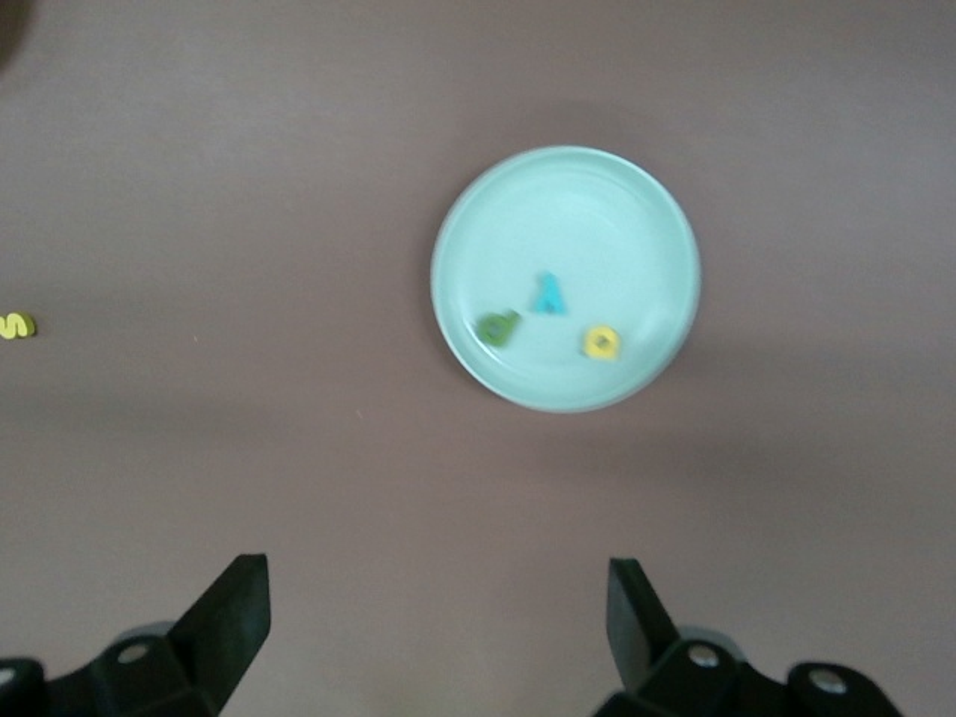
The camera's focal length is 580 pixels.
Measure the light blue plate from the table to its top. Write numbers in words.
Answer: Twenty-one millimetres
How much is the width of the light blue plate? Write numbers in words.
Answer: One hundred ninety-seven millimetres
